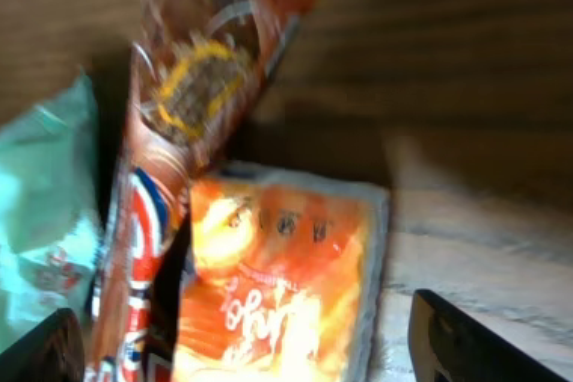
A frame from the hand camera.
Along the gripper's pointing direction, how far is the fingertip plane from the green packet?
4 cm more.
How far left or right should I steer the arm to line up with the green packet?
Close to 6 cm left.
